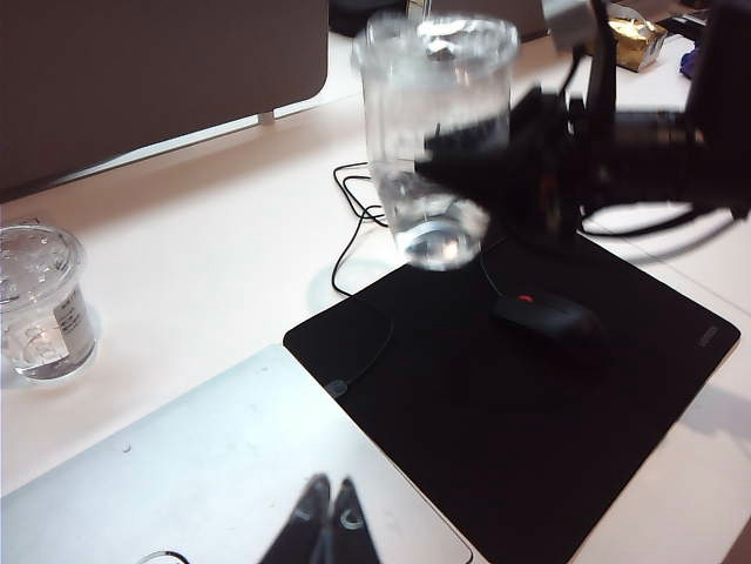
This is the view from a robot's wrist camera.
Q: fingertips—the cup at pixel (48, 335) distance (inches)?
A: ~15.3 in.
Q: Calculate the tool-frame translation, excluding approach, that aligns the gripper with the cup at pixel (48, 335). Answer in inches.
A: Left by 9.6 in / down by 5.8 in.
